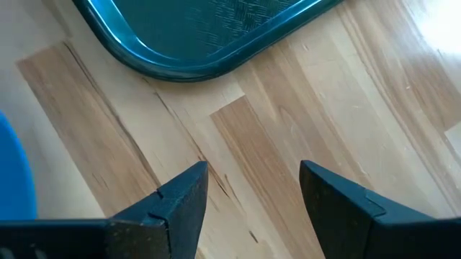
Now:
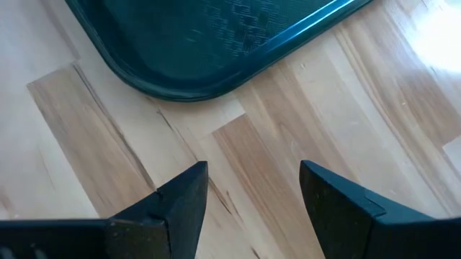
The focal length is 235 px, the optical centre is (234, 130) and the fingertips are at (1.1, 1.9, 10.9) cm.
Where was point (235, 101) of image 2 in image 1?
[234, 82]
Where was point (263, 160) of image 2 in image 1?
[262, 144]
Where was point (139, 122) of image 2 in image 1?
[135, 103]
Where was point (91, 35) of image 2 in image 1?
[83, 11]
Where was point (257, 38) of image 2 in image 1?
[258, 17]
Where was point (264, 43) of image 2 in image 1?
[265, 22]
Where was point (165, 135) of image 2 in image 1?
[162, 117]
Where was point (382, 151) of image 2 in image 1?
[384, 136]
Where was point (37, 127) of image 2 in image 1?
[30, 107]
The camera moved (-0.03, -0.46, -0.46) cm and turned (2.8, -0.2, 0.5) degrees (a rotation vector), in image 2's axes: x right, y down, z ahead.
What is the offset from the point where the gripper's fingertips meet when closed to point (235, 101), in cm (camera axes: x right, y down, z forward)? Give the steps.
In image 1: (234, 82)
Lens distortion: small
Corrected for the turn = (234, 82) rotated by (-2.8, 0.2, -0.5) degrees = (234, 94)
Parallax in y = 94 - 101 = -7 px, too small to triangulate
Depth by eye ~ 18.6 cm
Right of the camera = (x - centre x) * depth / focal length = (235 - 234) * 18.6 / 235 = 0.1 cm
Down from the camera = (y - centre y) * depth / focal length = (101 - 130) * 18.6 / 235 = -2.3 cm
From the fingertips = (right, down, depth) - fingertips = (0.1, -2.3, 18.6) - (1.1, 1.9, 10.9) = (-1.0, -4.2, 7.7) cm
Between the fingers? no
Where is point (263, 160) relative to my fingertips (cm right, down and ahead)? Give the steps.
In image 1: (262, 144)
Lens distortion: small
Corrected for the turn = (262, 144) rotated by (-2.8, 0.2, -0.5) degrees = (263, 155)
Parallax in y = 155 - 160 = -5 px, too small to triangulate
Depth by eye ~ 18.2 cm
Right of the camera = (x - centre x) * depth / focal length = (263 - 234) * 18.2 / 235 = 2.2 cm
Down from the camera = (y - centre y) * depth / focal length = (160 - 130) * 18.2 / 235 = 2.3 cm
From the fingertips = (right, down, depth) - fingertips = (2.2, 2.3, 18.2) - (1.1, 1.9, 10.9) = (1.1, 0.4, 7.3) cm
Between the fingers? no
